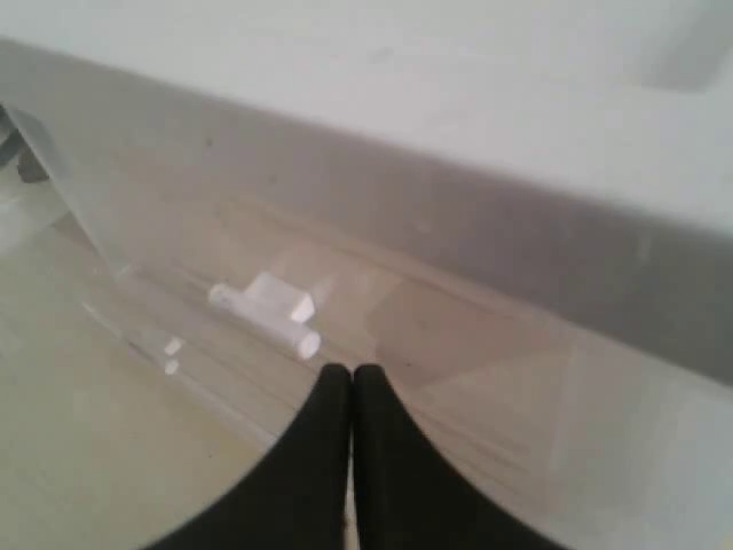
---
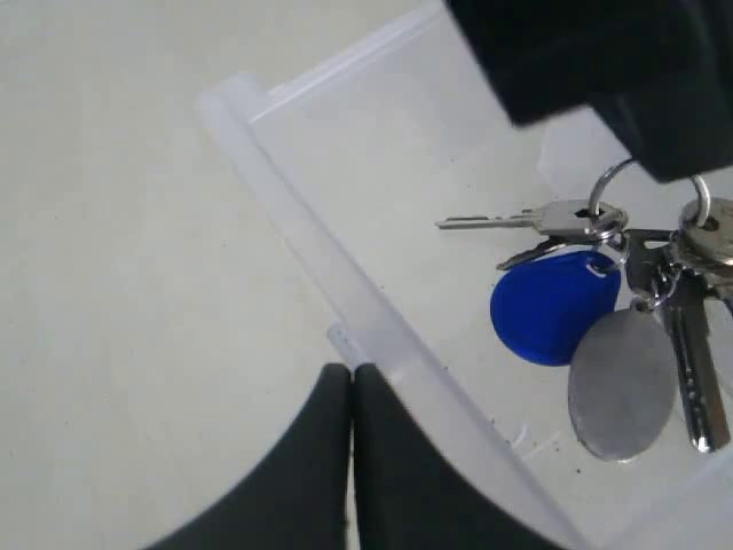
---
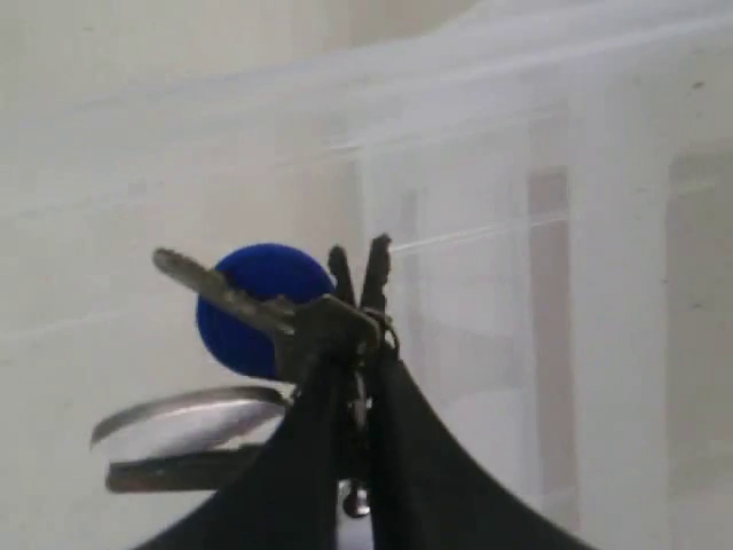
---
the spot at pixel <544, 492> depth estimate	287 mm
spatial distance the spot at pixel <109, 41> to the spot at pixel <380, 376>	191 mm
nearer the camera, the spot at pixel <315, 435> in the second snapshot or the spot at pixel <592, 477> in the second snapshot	the spot at pixel <315, 435> in the second snapshot
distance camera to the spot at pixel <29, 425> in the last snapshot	224 mm
